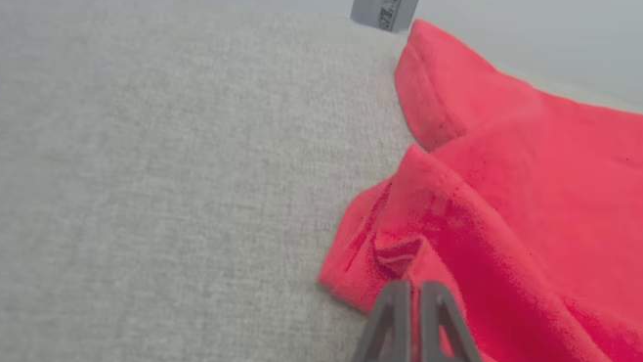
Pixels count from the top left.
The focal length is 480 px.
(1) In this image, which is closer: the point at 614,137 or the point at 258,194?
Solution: point at 258,194
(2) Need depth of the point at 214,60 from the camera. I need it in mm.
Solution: 216
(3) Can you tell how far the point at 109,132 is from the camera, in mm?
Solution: 168
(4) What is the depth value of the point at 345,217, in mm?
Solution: 152
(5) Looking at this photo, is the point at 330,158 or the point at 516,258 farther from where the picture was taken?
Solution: point at 330,158
